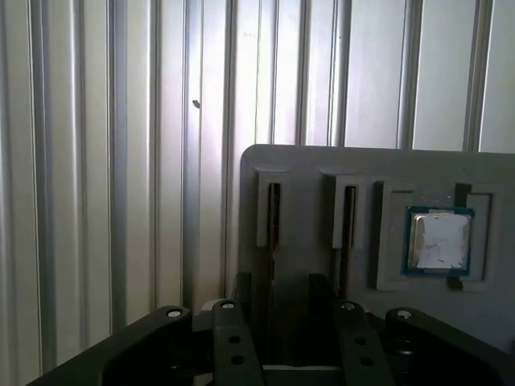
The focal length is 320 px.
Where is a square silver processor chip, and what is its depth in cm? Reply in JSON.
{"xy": [440, 233], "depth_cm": 16.3}
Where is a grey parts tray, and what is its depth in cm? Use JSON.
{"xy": [346, 199], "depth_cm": 15.3}
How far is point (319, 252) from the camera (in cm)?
17.1
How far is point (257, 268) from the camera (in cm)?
17.3
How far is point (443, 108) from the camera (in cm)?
17.7
